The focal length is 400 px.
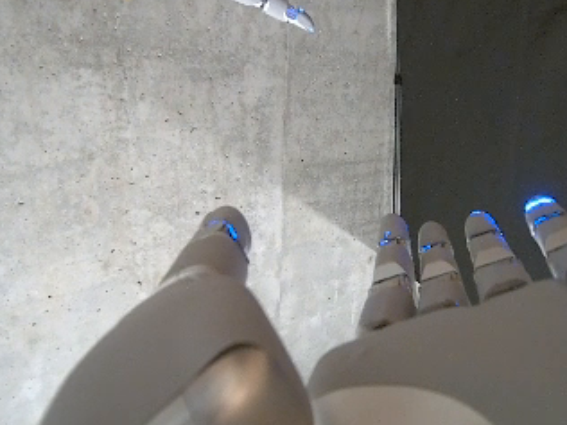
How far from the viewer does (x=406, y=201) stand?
117.2cm

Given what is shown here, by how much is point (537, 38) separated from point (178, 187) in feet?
2.592

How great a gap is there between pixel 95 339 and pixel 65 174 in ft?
1.165

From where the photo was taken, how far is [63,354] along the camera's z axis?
0.935 metres

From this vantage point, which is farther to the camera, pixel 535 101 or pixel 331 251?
pixel 331 251

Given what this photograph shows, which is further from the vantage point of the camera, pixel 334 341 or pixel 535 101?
pixel 334 341

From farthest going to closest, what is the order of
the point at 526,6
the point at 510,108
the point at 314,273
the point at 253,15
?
the point at 314,273
the point at 253,15
the point at 510,108
the point at 526,6

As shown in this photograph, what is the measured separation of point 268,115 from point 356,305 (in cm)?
67.2

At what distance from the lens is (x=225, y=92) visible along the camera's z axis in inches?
35.80

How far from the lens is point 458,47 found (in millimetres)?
865

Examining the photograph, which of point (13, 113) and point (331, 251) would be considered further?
point (331, 251)

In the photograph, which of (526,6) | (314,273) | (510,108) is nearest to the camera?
(526,6)

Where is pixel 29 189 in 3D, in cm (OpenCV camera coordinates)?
(-46.5, -4.1, 80.7)

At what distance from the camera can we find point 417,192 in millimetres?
1113

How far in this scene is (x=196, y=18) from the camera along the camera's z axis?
33.02 inches

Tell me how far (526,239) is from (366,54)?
23.11 inches

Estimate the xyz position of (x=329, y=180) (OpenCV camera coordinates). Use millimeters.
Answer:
(135, -84, 1110)

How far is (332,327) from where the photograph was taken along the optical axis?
1293mm

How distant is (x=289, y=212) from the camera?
1.081m

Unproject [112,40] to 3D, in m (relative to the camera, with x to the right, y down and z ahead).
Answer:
(-0.315, -0.298, 0.791)

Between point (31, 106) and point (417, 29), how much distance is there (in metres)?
0.847

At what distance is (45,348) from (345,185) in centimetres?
78.9

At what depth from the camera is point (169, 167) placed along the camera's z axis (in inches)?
35.76
